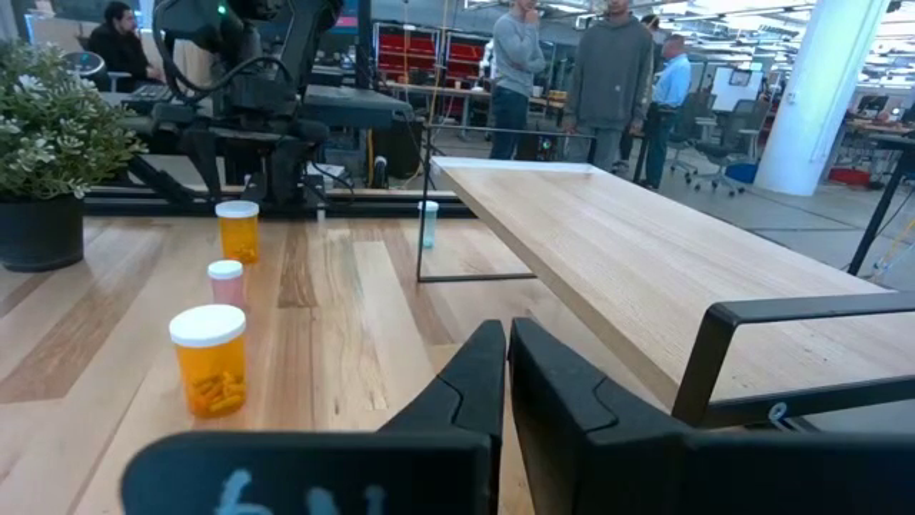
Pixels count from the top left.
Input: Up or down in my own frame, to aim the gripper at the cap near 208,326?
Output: Down.
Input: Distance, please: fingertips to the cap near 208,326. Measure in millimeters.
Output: 260 millimeters.
